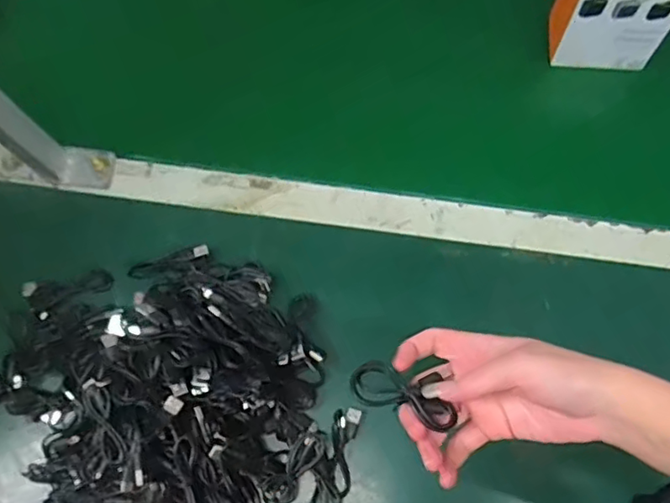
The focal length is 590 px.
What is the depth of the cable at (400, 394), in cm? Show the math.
Edges: (350, 377), (458, 418)
Real size ≈ 7.0 cm
Apparent size = √((458 − 350)² + (418 − 377)²) = 116 px
Depth = focal length × real size ÷ apparent size = 590 × 7.0 ÷ 116 = 35.6 cm
